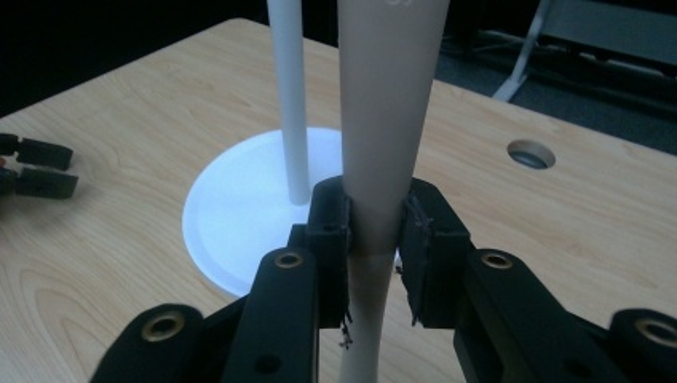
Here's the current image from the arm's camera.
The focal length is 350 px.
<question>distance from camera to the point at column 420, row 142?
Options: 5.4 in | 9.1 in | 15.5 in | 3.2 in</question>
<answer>15.5 in</answer>
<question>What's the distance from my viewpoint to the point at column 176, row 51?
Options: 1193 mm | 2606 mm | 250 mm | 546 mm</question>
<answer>546 mm</answer>
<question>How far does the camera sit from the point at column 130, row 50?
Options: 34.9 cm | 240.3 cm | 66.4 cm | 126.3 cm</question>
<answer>126.3 cm</answer>
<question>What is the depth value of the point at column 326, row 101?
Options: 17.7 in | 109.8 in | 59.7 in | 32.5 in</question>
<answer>17.7 in</answer>
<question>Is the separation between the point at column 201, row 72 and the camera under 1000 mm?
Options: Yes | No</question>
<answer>Yes</answer>
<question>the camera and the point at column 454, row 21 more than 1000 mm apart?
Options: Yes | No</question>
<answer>Yes</answer>
